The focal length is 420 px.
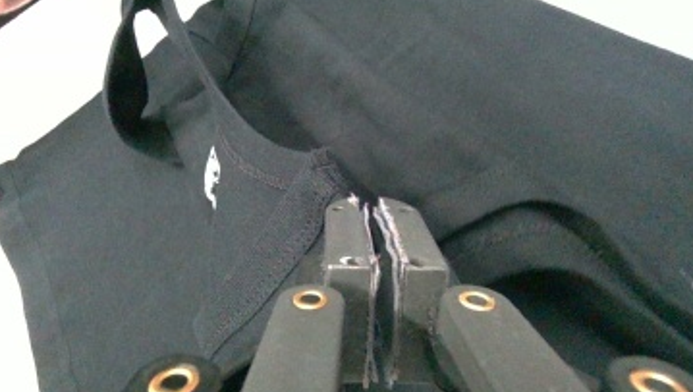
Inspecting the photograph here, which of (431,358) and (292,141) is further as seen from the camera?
(292,141)

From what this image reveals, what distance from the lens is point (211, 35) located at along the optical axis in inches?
11.36

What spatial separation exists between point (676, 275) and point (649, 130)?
0.189ft

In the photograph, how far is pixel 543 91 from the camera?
0.190 metres

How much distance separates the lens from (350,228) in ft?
0.309

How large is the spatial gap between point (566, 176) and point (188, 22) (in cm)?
28.0

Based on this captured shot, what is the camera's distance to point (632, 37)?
18.6 centimetres

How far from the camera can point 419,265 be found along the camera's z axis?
0.081m

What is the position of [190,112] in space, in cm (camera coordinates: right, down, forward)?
(-9.7, -5.1, 25.5)

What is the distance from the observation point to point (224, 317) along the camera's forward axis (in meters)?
0.171

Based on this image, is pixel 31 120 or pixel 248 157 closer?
pixel 248 157

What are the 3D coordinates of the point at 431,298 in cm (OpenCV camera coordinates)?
(1.6, 1.9, 7.9)

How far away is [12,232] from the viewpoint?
256 millimetres

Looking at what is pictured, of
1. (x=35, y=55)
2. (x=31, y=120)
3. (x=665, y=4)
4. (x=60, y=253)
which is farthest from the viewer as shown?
(x=35, y=55)

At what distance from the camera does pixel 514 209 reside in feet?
0.503

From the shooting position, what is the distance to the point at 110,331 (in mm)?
198

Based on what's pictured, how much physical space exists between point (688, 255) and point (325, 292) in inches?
5.38

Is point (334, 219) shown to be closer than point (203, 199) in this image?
Yes

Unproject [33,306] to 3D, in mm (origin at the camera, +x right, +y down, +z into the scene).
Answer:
(-173, 61, 222)

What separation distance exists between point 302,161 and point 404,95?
0.074m

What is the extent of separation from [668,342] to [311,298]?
4.91 inches

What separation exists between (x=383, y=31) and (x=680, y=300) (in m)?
0.185

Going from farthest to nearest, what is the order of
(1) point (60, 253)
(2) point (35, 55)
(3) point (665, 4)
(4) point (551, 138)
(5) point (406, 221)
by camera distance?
(2) point (35, 55) > (1) point (60, 253) > (3) point (665, 4) > (4) point (551, 138) > (5) point (406, 221)
